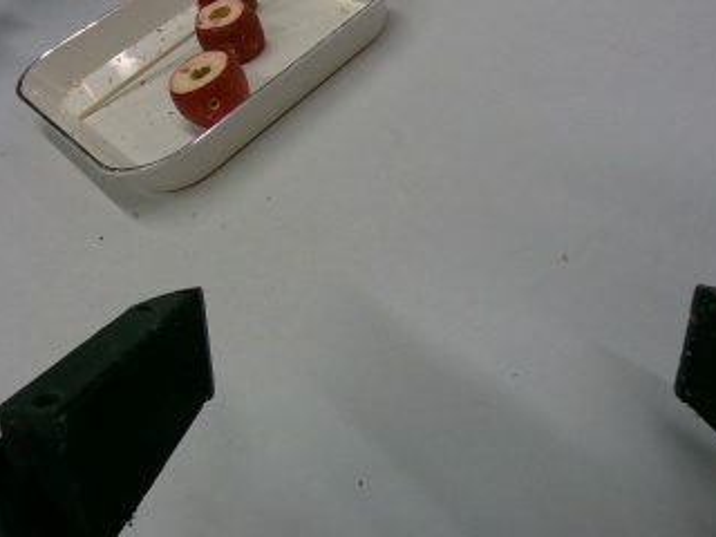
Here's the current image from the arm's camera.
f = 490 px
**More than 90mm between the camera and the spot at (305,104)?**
Yep.

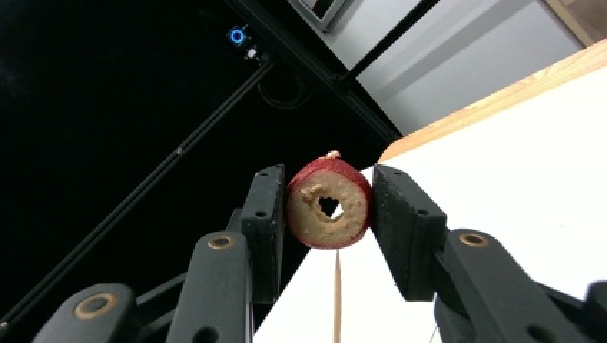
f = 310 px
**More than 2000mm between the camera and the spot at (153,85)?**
Nope.

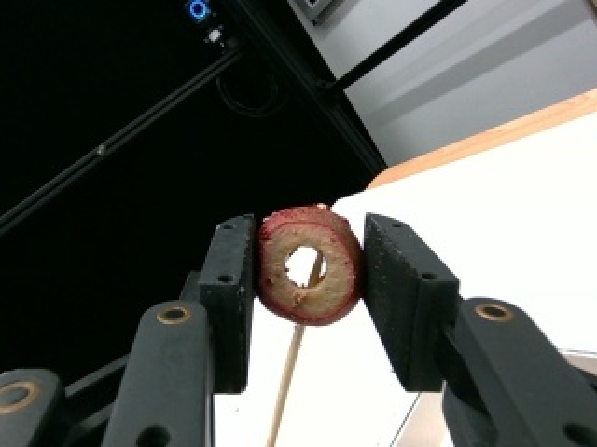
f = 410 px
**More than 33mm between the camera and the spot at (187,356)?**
Yep.

